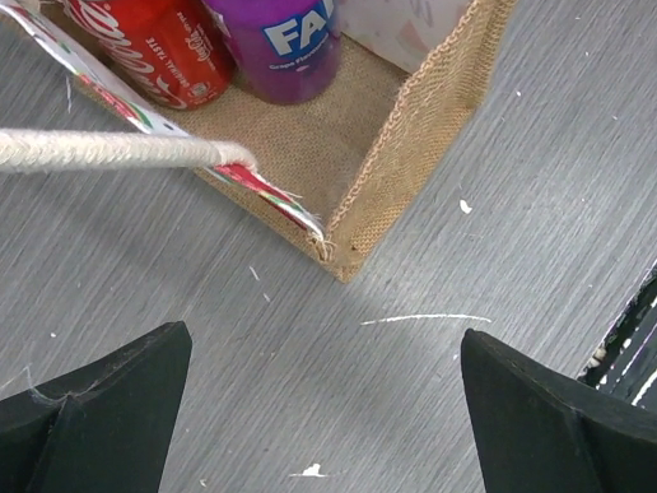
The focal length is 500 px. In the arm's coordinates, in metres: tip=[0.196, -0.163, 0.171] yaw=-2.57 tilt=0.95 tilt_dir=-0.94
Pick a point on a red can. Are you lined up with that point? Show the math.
Red can: at (145, 15)
Spot straight below the gripper: (347, 323)
Gap right in the image ≈ -0.087 m
Gap up in the image ≈ 0.137 m
Image right, in the arm's axes = (cos(yaw), sin(yaw)) = (cos(-2.57), sin(-2.57)) = (-0.841, -0.541)
Image up, in the arm's axes = (-sin(yaw), cos(yaw)) = (0.541, -0.841)
Move = gap right * image right + gap up * image up = -0.087 * (-0.841, -0.541) + 0.137 * (0.541, -0.841) = (0.147, -0.068) m
Goal = tip + move = (0.196, -0.163) + (0.147, -0.068) = (0.343, -0.231) m
Distance to move = sqrt(0.147^2 + (-0.068)^2) = 0.162 m
Lined up (within 0.02 m)? 0.162 >= 0.02, so no
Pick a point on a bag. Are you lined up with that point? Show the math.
Bag: at (340, 162)
Spot straight below the gripper: (347, 323)
Gap right in the image ≈ -0.005 m
Gap up in the image ≈ 0.101 m
Image right, in the arm's axes = (cos(yaw), sin(yaw)) = (cos(-2.57), sin(-2.57)) = (-0.841, -0.541)
Image up, in the arm's axes = (-sin(yaw), cos(yaw)) = (0.541, -0.841)
Move = gap right * image right + gap up * image up = -0.005 * (-0.841, -0.541) + 0.101 * (0.541, -0.841) = (0.059, -0.082) m
Goal = tip + move = (0.196, -0.163) + (0.059, -0.082) = (0.255, -0.245) m
Distance to move = sqrt(0.059^2 + (-0.082)^2) = 0.101 m
Lined up (within 0.02 m)? 0.101 >= 0.02, so no
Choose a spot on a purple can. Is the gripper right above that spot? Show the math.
Purple can: at (275, 18)
Spot straight below the gripper: (347, 323)
Gap right in the image ≈ -0.029 m
Gap up in the image ≈ 0.138 m
Image right, in the arm's axes = (cos(yaw), sin(yaw)) = (cos(-2.57), sin(-2.57)) = (-0.841, -0.541)
Image up, in the arm's axes = (-sin(yaw), cos(yaw)) = (0.541, -0.841)
Move = gap right * image right + gap up * image up = -0.029 * (-0.841, -0.541) + 0.138 * (0.541, -0.841) = (0.099, -0.100) m
Goal = tip + move = (0.196, -0.163) + (0.099, -0.100) = (0.295, -0.263) m
Distance to move = sqrt(0.099^2 + (-0.100)^2) = 0.141 m
Lined up (within 0.02 m)? 0.141 >= 0.02, so no
